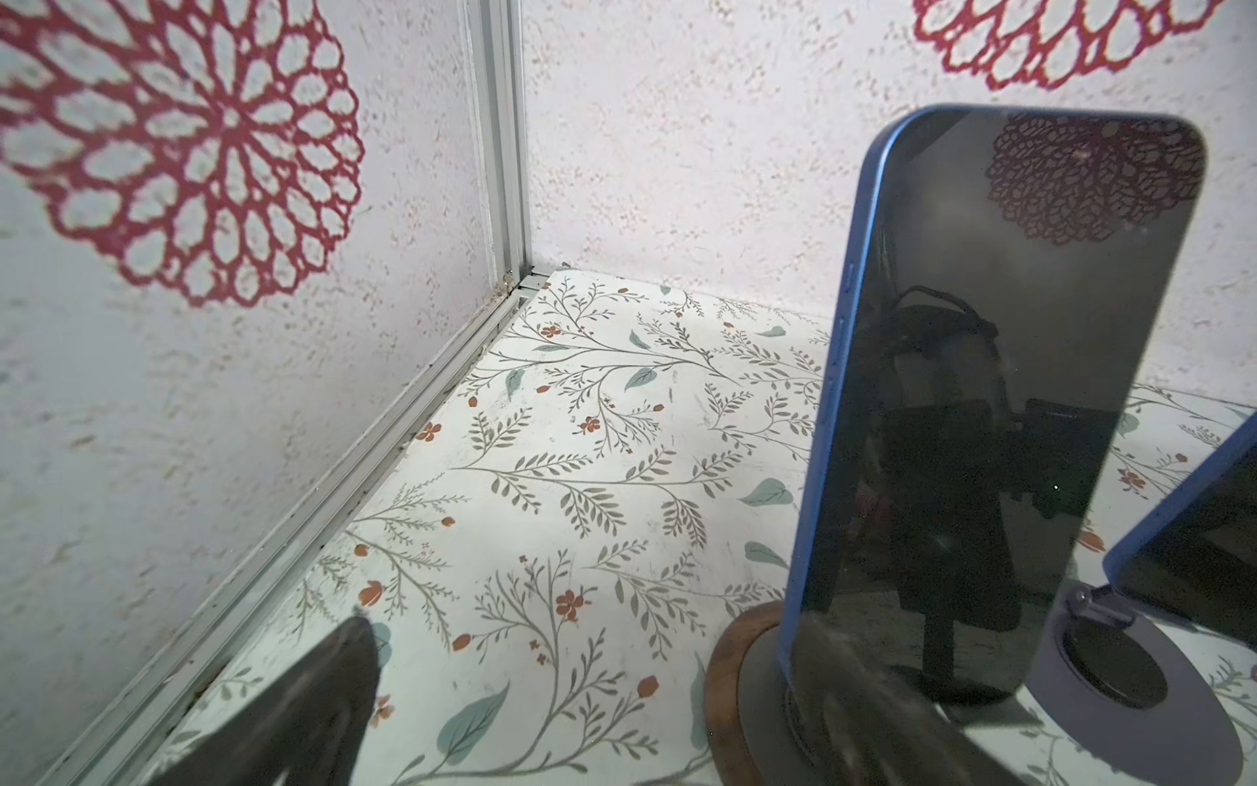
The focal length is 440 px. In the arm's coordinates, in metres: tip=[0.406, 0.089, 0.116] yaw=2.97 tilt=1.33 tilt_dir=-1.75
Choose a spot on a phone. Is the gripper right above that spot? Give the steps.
Phone: at (1023, 214)
Where the gripper would land: (586, 773)
Offset right in the image ≈ 0.094 m
Offset up in the image ≈ 0.054 m
Image right, in the arm's axes = (cos(yaw), sin(yaw)) = (cos(2.97), sin(2.97)) = (-0.985, 0.171)
Image up, in the arm's axes = (-sin(yaw), cos(yaw)) = (-0.171, -0.985)
Move = offset right · image right + offset up · image up = 0.094 · (-0.985, 0.171) + 0.054 · (-0.171, -0.985) = (-0.102, -0.037) m
Goal = tip + move = (0.406, 0.089) + (-0.102, -0.037) = (0.304, 0.052) m
Distance to move = √((-0.102)² + (-0.037)²) = 0.109 m
Lined up (within 0.02 m)? 0.109 ≥ 0.02, so no
